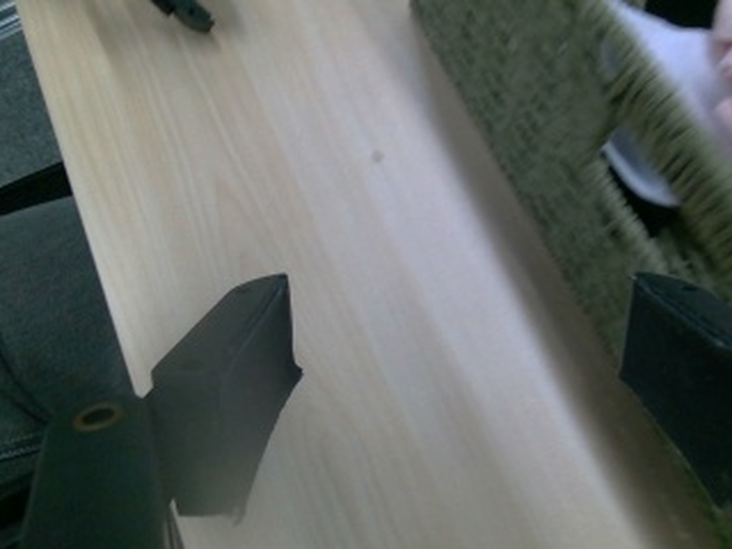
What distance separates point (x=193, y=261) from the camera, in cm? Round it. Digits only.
25

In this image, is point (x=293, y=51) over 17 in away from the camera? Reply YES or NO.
NO.

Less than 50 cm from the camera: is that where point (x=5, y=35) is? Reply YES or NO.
NO.

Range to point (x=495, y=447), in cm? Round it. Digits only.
21

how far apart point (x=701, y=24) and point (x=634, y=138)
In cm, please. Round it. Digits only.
16

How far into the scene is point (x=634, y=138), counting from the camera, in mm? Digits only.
124

